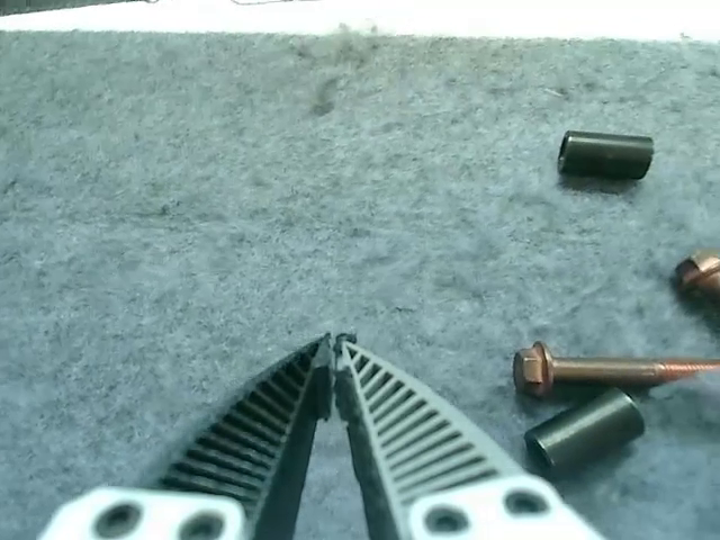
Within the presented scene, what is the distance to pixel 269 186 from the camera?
242 millimetres

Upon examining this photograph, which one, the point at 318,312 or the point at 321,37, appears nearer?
the point at 318,312

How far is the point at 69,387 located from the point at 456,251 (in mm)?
168

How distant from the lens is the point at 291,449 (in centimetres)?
9.6

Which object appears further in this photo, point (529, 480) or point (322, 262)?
point (322, 262)

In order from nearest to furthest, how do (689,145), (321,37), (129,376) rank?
1. (129,376)
2. (689,145)
3. (321,37)

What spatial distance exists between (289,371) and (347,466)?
0.078 m

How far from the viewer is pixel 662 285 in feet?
0.648

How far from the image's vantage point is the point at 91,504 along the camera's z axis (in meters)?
0.072

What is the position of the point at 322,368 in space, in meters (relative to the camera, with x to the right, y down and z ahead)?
(-0.009, 0.023, 0.118)

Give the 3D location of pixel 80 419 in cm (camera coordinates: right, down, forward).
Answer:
(-11.0, 5.9, 19.9)

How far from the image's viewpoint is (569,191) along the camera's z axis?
22.2 centimetres

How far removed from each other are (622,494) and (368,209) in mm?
145

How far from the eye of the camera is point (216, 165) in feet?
0.827

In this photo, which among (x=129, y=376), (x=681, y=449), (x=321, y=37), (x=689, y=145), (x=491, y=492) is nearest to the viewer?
(x=491, y=492)

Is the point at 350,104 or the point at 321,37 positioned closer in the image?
the point at 350,104

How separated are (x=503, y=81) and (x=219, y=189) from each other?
152 mm

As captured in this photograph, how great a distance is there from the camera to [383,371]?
0.375ft

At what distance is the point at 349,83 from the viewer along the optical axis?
0.269 m

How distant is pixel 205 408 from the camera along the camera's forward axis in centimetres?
19.5

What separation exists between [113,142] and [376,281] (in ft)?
0.542

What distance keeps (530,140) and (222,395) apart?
17.7 centimetres

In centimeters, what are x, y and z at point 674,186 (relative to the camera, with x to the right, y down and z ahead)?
(13.4, -3.6, 21.8)
